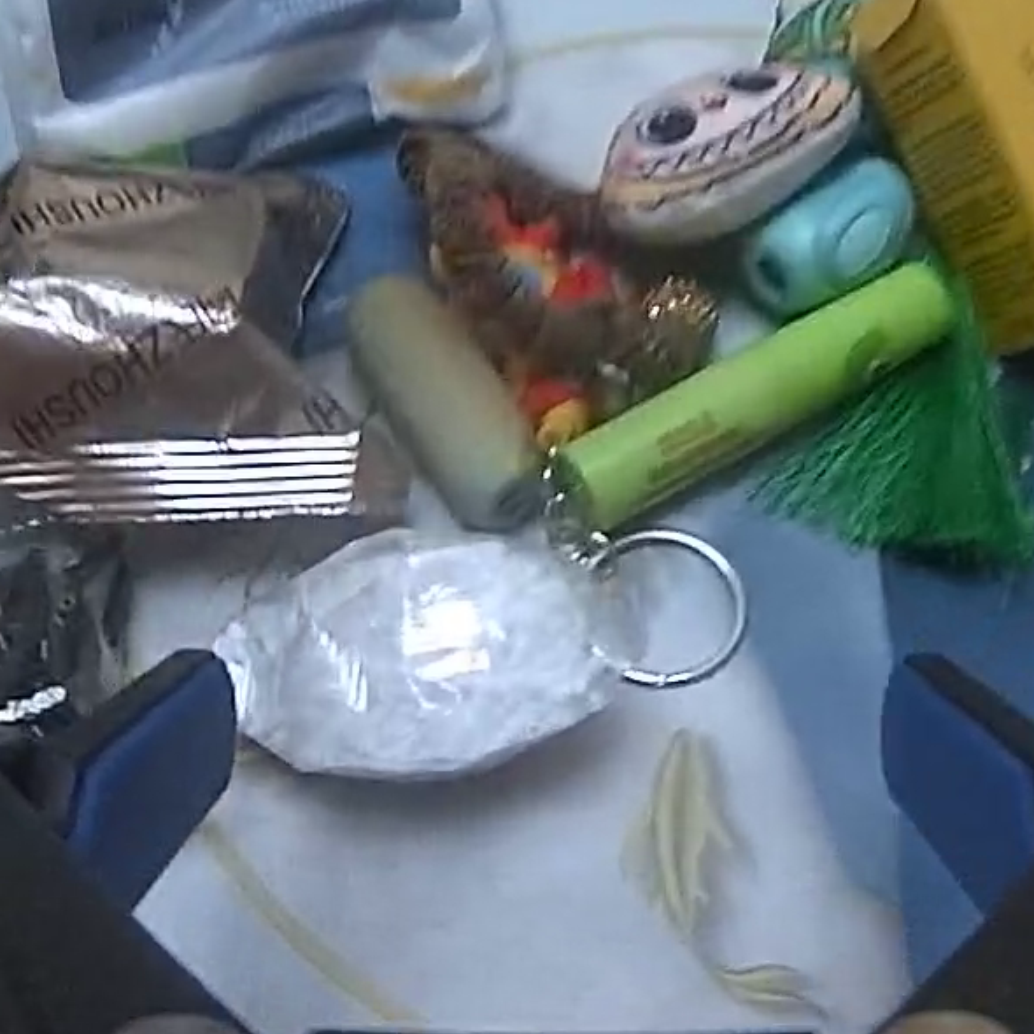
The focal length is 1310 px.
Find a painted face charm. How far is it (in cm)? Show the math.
Location: (728, 148)
Endpoints: (595, 207), (858, 90)
Apparent span = sqrt((858 - 595)^2 + (207 - 90)^2) = 288 px
Physical span: about 5.6 cm
Distance = focal length * physical span / apparent span = 1310 * 5.6 / 288 = 25.5 cm
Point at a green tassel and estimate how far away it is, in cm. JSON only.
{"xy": [920, 472], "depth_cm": 23.6}
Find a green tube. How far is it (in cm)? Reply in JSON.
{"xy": [754, 402], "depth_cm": 23.4}
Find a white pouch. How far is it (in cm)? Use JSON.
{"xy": [421, 656], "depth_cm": 19.2}
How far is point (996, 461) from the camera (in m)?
0.234
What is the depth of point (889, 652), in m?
0.220
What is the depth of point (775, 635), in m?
0.222
